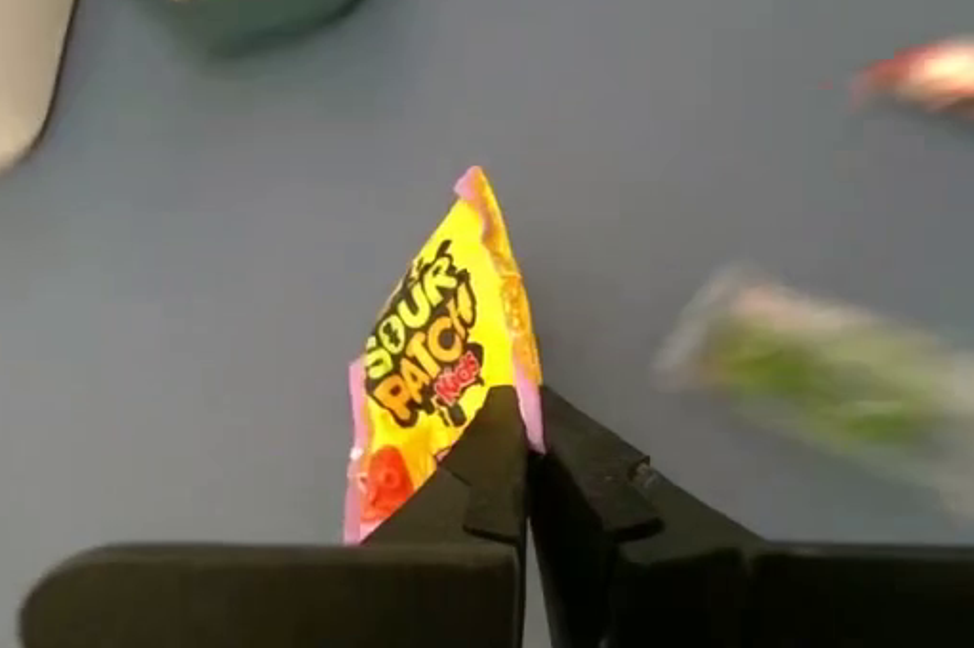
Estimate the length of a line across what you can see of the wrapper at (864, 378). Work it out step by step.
Physical size ≈ 3.3 cm
Edge pixels: (842, 454), (883, 319)
Size in pixels = √((883 − 842)² + (454 − 319)²) = 141 px
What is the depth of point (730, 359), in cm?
14.5
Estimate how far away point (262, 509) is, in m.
0.176
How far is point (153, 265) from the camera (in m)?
0.221
